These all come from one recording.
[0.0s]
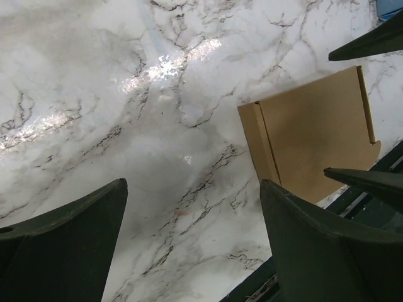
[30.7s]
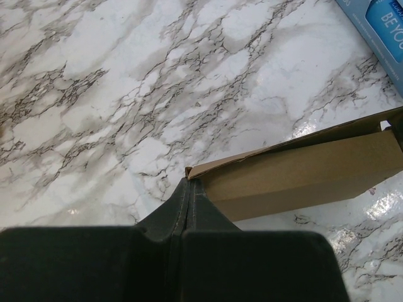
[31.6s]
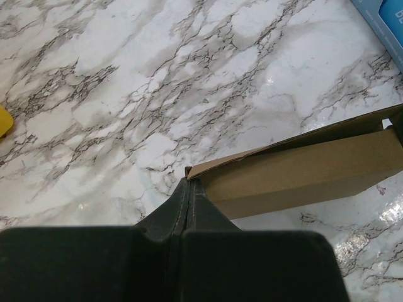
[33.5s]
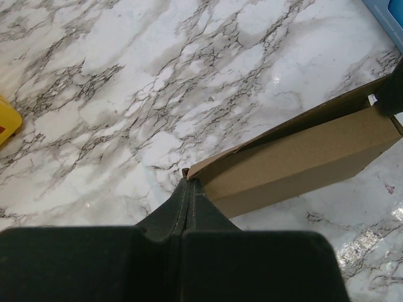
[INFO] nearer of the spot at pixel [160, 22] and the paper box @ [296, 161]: paper box @ [296, 161]
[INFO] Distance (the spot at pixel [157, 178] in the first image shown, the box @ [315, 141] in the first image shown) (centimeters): 14.0
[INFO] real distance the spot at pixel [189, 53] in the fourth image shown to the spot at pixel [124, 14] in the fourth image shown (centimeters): 11.5
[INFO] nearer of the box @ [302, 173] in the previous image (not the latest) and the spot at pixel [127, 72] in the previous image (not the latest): box @ [302, 173] in the previous image (not the latest)
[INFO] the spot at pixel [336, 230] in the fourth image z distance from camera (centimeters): 20.6
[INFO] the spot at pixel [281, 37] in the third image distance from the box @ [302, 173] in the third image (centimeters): 19.4
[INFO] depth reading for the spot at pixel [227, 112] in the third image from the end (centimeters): 25.5
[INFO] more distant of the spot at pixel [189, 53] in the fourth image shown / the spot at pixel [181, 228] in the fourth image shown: spot at pixel [189, 53] in the fourth image shown
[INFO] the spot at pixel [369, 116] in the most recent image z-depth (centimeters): 14.3
